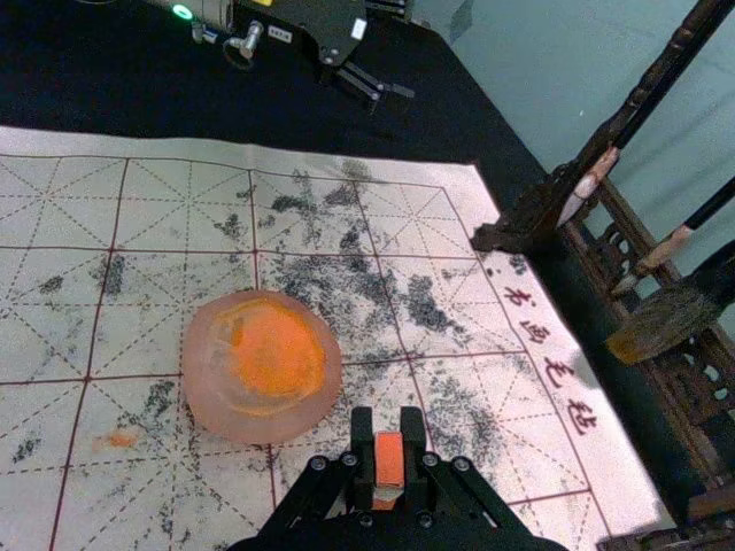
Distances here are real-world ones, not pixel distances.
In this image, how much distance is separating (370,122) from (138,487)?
1.395ft

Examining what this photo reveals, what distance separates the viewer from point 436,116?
1.879 feet

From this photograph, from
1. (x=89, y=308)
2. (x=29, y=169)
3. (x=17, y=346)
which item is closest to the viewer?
(x=17, y=346)

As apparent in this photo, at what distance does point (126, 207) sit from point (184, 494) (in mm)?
218

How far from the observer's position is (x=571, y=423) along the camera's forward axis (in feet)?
1.033

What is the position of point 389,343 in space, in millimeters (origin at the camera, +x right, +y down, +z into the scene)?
(18, 49, 324)

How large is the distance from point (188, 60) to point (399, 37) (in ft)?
1.186

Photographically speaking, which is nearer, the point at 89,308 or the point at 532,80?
the point at 89,308

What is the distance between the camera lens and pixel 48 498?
21.4 centimetres

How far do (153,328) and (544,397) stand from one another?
0.271 metres

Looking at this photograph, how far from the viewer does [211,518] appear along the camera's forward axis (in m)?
0.225

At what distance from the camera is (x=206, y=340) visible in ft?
0.907

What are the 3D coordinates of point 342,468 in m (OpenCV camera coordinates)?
(-0.007, 0.060, 0.140)

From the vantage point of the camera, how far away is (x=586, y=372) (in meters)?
0.349

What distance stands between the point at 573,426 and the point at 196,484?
24.6 cm

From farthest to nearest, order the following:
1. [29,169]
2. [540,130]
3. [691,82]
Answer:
[540,130], [691,82], [29,169]

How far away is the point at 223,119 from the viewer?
1.467 ft

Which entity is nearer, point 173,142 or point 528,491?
point 528,491

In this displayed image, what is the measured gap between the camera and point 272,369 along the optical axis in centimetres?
27.4

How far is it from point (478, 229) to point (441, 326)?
0.114 metres

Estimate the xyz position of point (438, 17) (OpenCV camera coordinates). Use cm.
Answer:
(12.9, -45.4, 78.9)

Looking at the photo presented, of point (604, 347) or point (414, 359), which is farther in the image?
point (604, 347)

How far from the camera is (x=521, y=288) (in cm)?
39.7
